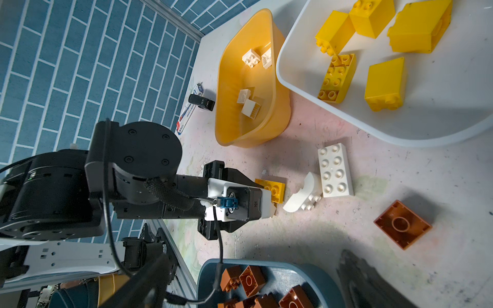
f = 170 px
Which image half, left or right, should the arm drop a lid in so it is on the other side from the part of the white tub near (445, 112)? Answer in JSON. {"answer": "left"}
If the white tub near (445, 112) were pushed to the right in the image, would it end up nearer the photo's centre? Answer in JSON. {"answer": "no"}
